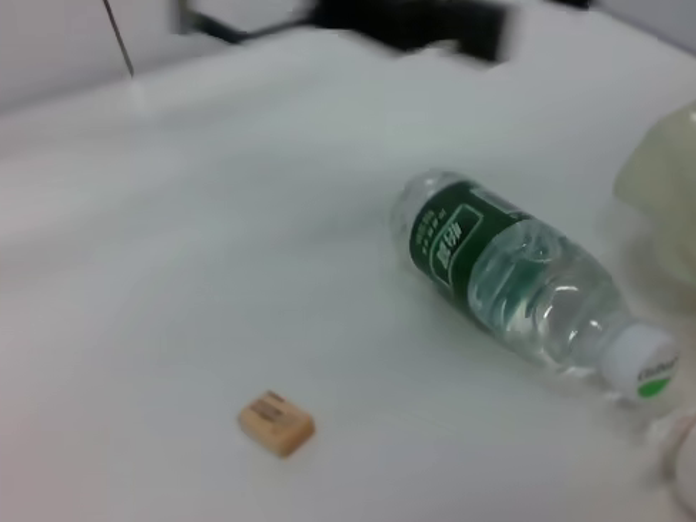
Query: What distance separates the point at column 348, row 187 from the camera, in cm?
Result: 60
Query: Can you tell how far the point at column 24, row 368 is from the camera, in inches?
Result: 20
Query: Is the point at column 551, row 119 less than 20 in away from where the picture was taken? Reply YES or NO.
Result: NO
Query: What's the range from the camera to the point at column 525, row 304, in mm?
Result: 402
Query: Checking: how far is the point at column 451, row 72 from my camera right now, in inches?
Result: 28
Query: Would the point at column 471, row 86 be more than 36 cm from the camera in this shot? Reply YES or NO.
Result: YES
